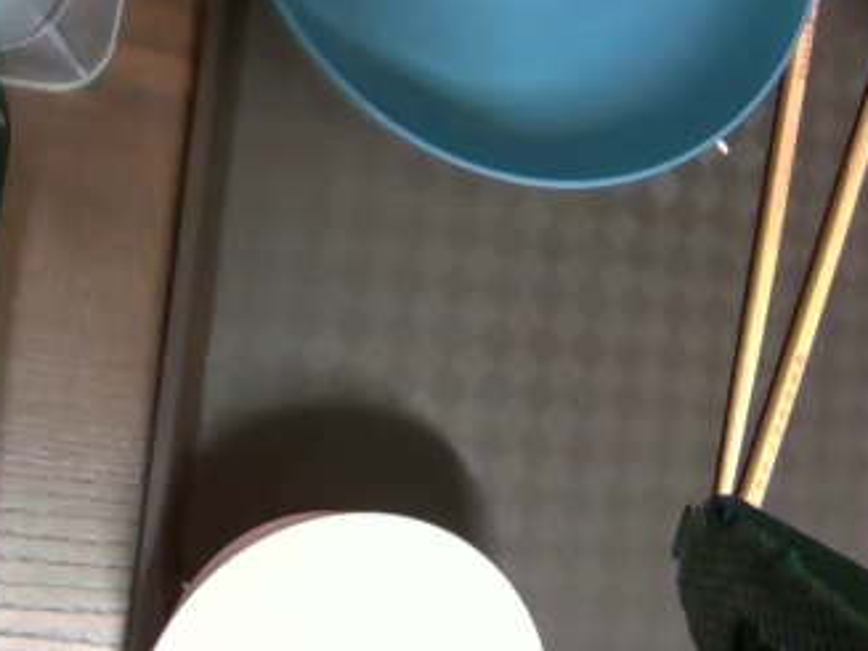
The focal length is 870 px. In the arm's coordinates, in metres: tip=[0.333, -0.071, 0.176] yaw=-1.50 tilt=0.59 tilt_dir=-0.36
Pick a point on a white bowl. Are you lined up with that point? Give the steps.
White bowl: at (343, 625)
Spot straight below the gripper: (149, 390)
Gap right in the picture: about 0.050 m
Gap up in the picture: about -0.062 m
Picture right, in the arm's axes = (cos(yaw), sin(yaw)) = (cos(-1.50), sin(-1.50)) = (0.071, -0.997)
Picture up, in the arm's axes = (-sin(yaw), cos(yaw)) = (0.997, 0.071)
Move = gap right * picture right + gap up * picture up = 0.050 * (0.071, -0.997) + (-0.062) * (0.997, 0.071) = (-0.058, -0.054) m
Target = tip + move = (0.333, -0.071) + (-0.058, -0.054) = (0.275, -0.125) m
Length of the move = sqrt((-0.058)^2 + (-0.054)^2) = 0.079 m
Lined up (within 0.02 m)? 0.079 >= 0.02, so no
